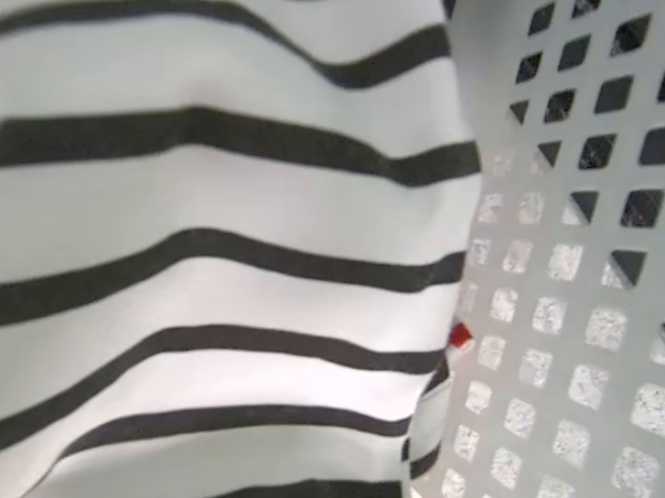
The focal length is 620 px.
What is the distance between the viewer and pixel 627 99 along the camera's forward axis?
0.490 ft

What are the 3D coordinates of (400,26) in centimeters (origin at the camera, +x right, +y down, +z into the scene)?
(1.0, -3.5, 12.1)

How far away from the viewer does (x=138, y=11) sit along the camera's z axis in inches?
3.65

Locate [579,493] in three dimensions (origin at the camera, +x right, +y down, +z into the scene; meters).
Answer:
(0.045, 0.045, 0.133)

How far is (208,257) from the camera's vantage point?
0.332ft

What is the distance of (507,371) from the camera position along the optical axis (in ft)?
0.514

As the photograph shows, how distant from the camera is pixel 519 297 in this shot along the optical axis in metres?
0.159

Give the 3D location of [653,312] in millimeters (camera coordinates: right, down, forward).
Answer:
(54, 12, 132)

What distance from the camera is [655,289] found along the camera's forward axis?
133 mm

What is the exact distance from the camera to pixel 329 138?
0.110 metres

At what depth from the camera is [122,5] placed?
9.2 cm

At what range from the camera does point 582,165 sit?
0.157 metres
